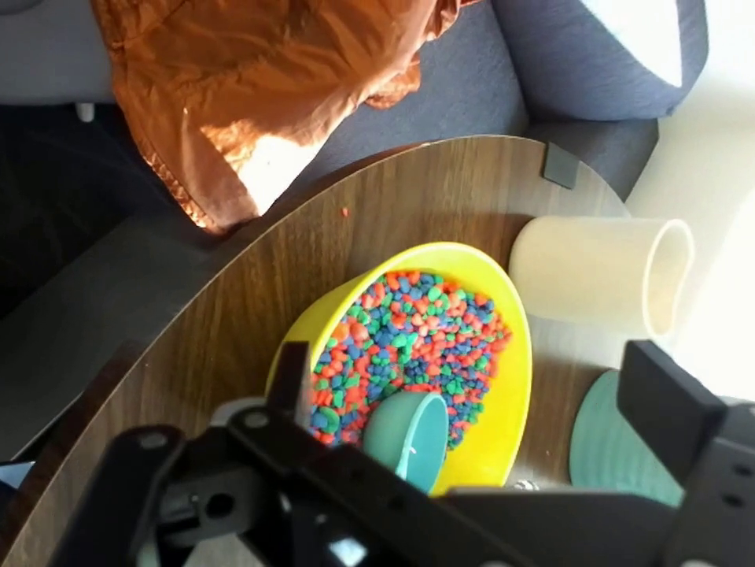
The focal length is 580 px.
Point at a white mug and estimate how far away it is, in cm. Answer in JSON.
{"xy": [596, 268], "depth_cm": 38.5}
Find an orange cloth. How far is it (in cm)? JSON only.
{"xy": [243, 73], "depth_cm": 64.5}
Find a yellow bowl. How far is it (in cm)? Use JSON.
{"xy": [480, 459], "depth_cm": 36.6}
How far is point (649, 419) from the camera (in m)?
0.15
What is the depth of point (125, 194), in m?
1.20
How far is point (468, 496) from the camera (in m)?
0.10
